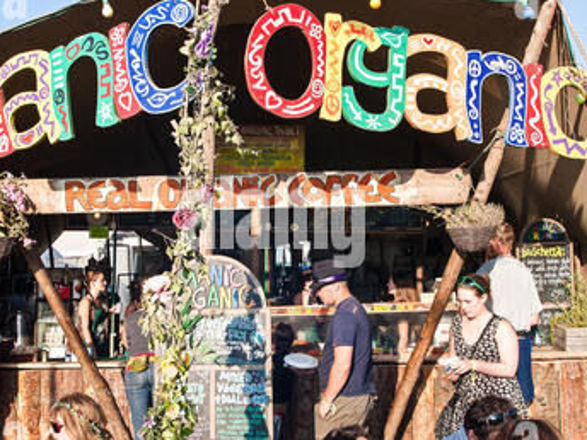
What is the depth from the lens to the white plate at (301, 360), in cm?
529.3
